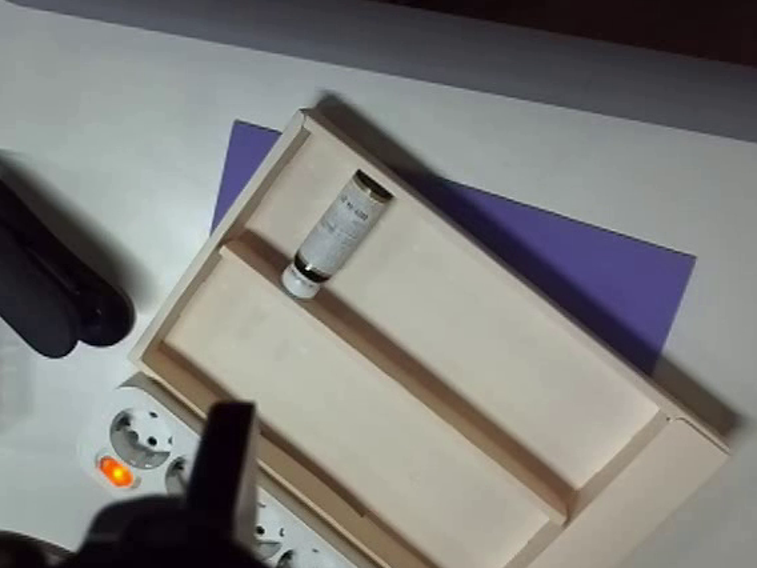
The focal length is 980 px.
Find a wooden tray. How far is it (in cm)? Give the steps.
Location: (475, 443)
Endpoints: (212, 237), (615, 562)
Size in the image = √((615 − 212)² + (562 − 237)²) = 518 px
True size ≈ 28.5 cm
Depth = focal length × true size / size in the image = 980 × 28.5 / 518 = 53.9 cm
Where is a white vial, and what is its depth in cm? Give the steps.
Location: (356, 210)
Endpoints: (290, 295), (377, 183)
Size in the image = √((377 − 290)² + (295 − 183)²) = 142 px
True size ≈ 7.8 cm
Depth = focal length × true size / size in the image = 980 × 7.8 / 142 = 53.8 cm
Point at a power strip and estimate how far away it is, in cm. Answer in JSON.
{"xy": [137, 446], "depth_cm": 58.7}
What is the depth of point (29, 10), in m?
0.549
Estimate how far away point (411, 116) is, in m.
0.515
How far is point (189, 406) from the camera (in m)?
0.568
